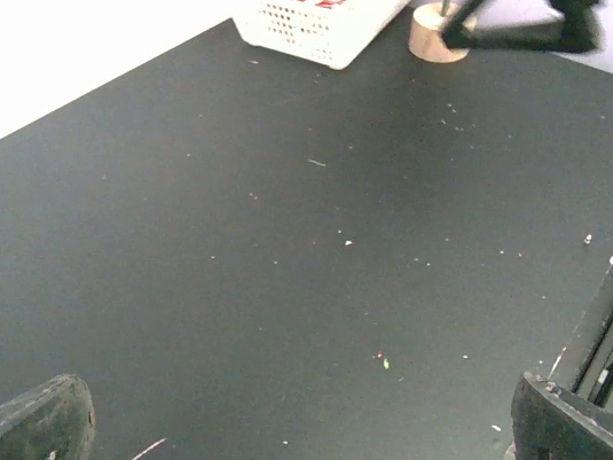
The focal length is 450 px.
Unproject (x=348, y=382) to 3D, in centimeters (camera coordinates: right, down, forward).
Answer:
(3.7, 13.2, 38.4)

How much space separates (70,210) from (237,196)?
19.6 centimetres

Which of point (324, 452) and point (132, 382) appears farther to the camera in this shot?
point (132, 382)

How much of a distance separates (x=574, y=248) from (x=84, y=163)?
0.586 metres

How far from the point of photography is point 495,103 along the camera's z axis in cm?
63.3

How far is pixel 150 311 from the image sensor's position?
0.433 m

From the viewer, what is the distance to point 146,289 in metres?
0.449

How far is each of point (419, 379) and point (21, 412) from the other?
360 mm

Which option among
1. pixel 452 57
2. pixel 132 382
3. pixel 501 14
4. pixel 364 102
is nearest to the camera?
pixel 132 382

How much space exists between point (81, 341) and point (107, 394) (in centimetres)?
6.3

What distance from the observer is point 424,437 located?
0.354 metres

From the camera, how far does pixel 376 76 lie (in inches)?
26.85

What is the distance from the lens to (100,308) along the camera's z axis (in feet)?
1.431

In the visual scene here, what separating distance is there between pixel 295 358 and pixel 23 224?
13.98 inches

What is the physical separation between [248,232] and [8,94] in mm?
392

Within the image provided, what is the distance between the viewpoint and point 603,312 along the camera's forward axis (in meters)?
0.425

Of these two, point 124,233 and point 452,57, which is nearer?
point 124,233

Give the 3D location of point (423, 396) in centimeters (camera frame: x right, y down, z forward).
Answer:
(9.9, 14.1, 37.5)

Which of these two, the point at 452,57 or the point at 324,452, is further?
the point at 452,57

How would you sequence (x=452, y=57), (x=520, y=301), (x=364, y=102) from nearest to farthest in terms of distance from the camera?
1. (x=520, y=301)
2. (x=364, y=102)
3. (x=452, y=57)

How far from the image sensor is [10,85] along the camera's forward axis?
59.1cm

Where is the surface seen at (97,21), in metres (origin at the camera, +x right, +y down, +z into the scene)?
(-0.295, -0.295, 0.637)

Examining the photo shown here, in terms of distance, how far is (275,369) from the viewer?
0.393 metres
